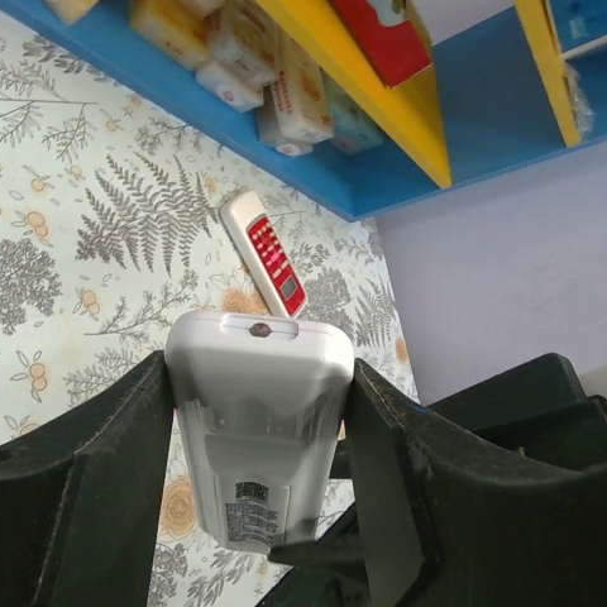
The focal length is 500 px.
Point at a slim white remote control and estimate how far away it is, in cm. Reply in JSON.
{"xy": [259, 419], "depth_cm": 13.4}
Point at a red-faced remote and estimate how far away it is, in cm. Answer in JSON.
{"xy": [264, 253], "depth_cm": 47.6}
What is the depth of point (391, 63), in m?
0.434
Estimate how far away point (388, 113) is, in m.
0.454
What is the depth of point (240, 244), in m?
0.462
